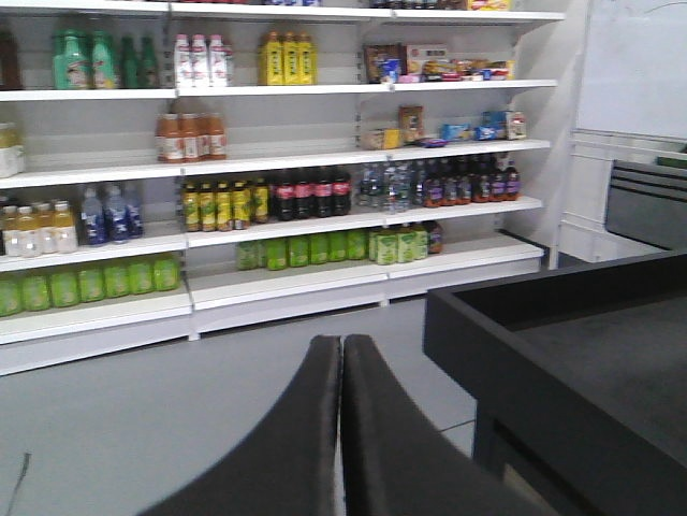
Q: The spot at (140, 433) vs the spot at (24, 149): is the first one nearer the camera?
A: yes
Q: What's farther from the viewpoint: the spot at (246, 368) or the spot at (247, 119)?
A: the spot at (247, 119)
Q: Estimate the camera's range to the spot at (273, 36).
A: approximately 2.18 meters
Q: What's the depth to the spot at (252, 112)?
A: approximately 2.43 meters
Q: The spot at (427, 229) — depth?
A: approximately 2.70 meters
